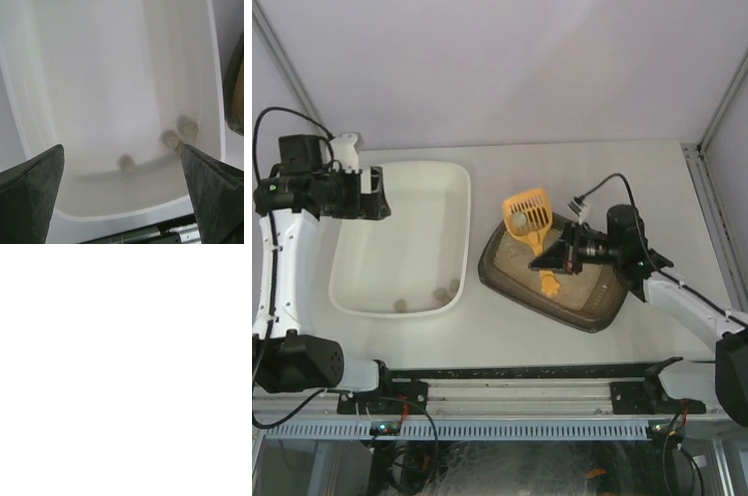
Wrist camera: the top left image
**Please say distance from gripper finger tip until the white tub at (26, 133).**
~22.0 centimeters

